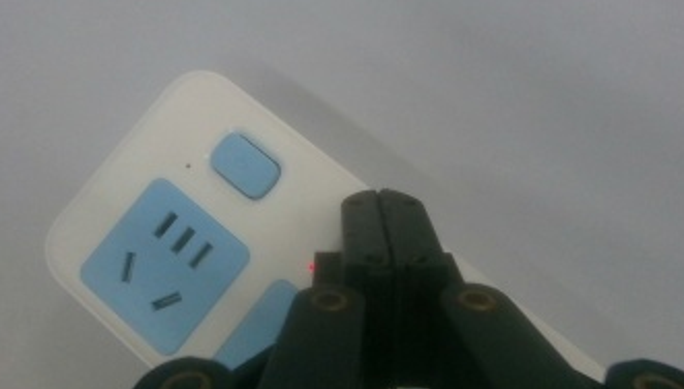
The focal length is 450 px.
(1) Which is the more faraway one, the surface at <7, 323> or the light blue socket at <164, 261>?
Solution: The surface at <7, 323>
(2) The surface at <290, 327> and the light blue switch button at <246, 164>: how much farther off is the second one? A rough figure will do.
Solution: 52 millimetres
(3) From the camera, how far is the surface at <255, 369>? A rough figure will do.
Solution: 65 millimetres
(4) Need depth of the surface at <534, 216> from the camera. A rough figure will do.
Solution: 147 millimetres
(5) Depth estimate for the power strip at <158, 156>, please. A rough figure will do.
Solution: 119 millimetres
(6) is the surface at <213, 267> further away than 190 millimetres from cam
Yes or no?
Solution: No
